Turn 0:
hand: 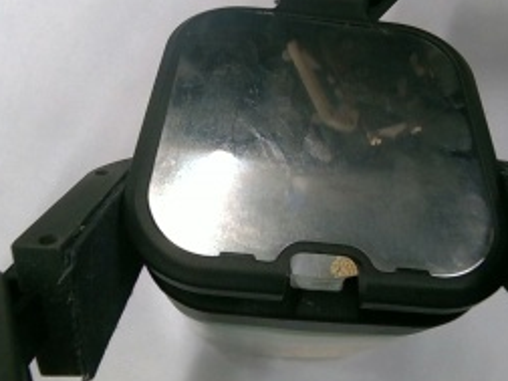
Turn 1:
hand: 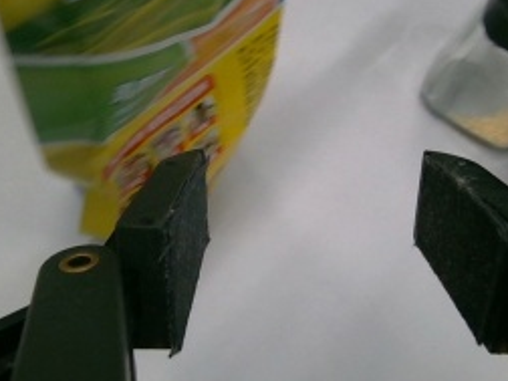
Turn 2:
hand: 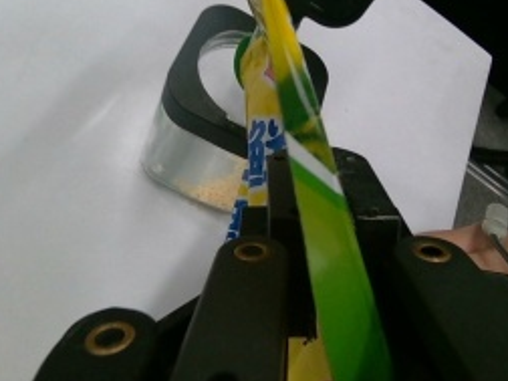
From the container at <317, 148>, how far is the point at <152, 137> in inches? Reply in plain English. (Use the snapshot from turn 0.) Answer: The straight-line distance between the container at <317, 148> and the point at <152, 137> is 1.3 inches.
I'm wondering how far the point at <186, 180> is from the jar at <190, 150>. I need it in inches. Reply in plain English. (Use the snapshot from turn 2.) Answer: The estimated distance from the point at <186, 180> to the jar at <190, 150> is 1.2 inches.
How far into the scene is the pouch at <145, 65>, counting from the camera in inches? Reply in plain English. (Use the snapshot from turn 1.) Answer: The photo places the pouch at <145, 65> at a depth of 4.9 inches.
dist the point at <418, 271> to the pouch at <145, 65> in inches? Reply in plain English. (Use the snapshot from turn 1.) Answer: The distance from the point at <418, 271> to the pouch at <145, 65> is 7.2 inches.
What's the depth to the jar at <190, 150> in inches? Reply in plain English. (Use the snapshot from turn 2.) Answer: The jar at <190, 150> lies at roughly 8.7 inches from the camera.
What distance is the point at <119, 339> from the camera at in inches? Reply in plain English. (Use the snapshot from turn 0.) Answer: Looking through the camera, the point at <119, 339> is about 6.3 inches away.
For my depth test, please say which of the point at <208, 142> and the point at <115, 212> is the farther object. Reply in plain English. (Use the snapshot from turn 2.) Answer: Of the two, the point at <208, 142> and the point at <115, 212>, the farther is the point at <115, 212>.
